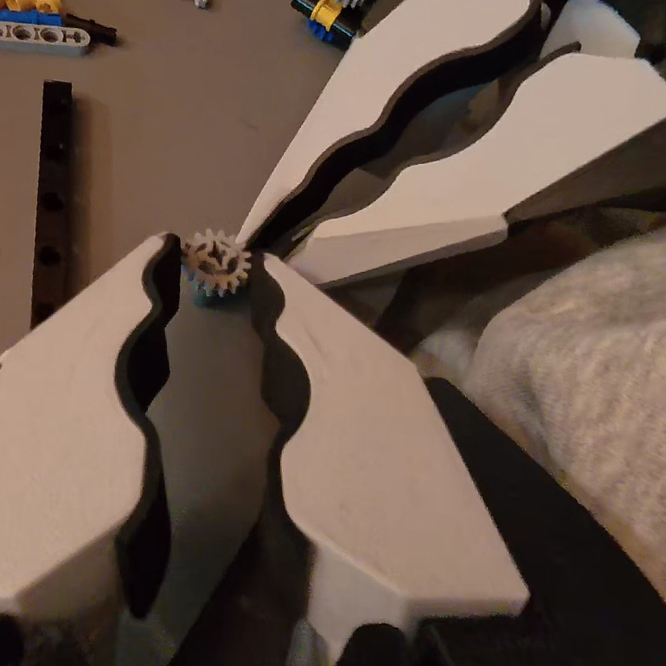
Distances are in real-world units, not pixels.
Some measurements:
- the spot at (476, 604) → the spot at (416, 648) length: 0.008 m
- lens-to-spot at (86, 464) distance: 0.075 m
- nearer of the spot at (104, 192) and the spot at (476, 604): the spot at (476, 604)
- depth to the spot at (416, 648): 0.067 m
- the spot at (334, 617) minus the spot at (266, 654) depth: -0.067 m
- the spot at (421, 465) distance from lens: 0.083 m
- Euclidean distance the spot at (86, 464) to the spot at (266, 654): 0.087 m
